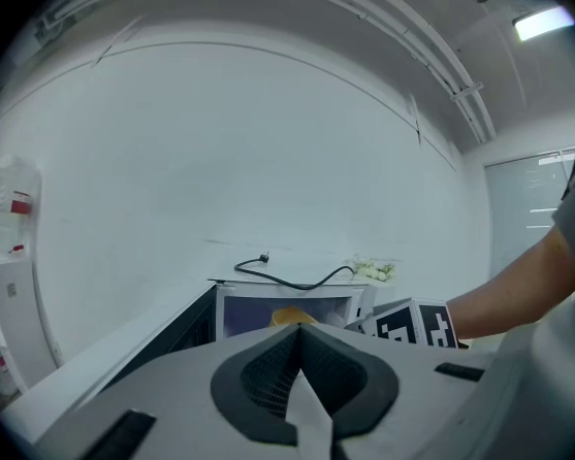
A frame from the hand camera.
closest to cam between the point at (280, 292) and the point at (359, 215)? Tell me briefly.
=> The point at (280, 292), I think.
Find out if the point at (293, 211) is farther than 130 centimetres from the camera
=> nope
Estimate the distance between the camera and the point at (228, 134). Tell me briefly.
=> Approximately 61.3 centimetres.
Need depth of the point at (270, 167) from the camera. Tell me briefly.
=> 65.0 centimetres, roughly.
